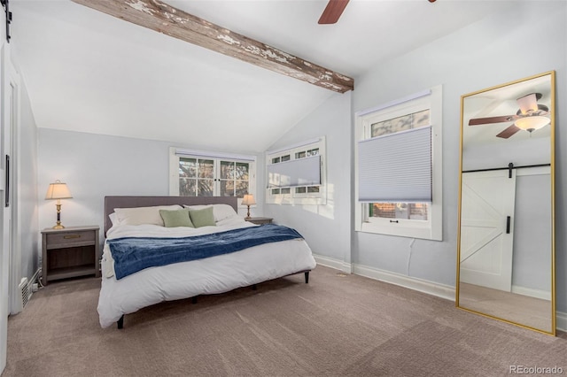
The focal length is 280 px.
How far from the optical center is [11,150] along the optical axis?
2.39 metres

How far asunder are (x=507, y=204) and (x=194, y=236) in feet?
9.70

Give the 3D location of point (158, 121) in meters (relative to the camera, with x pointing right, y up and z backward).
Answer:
(-1.86, 0.99, -4.15)

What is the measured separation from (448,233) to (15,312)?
4007mm

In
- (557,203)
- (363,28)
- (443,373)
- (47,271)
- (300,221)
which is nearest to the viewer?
(443,373)

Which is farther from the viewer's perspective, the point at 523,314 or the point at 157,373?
the point at 523,314

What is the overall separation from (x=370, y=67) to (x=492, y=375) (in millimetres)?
3231

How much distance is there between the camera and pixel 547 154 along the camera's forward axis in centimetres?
219

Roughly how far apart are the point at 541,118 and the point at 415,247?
1.60 meters

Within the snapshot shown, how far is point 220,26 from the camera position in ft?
8.69

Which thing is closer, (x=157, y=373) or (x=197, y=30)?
(x=157, y=373)

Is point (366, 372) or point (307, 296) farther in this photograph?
point (307, 296)

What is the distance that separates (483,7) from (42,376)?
13.7 feet

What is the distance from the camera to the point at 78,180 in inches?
153

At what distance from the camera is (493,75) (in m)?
2.52

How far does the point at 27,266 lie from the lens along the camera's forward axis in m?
2.89

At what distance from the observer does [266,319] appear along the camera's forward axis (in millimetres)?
2320

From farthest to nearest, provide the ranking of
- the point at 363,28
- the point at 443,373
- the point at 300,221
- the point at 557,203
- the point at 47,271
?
the point at 300,221, the point at 47,271, the point at 363,28, the point at 557,203, the point at 443,373

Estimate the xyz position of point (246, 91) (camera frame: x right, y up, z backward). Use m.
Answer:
(-0.51, 1.36, -3.91)

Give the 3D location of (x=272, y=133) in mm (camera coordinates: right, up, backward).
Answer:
(-203, 1013, -5113)

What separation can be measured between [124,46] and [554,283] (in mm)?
4278

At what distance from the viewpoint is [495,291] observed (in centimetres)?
239

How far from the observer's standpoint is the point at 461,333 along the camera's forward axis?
208 centimetres
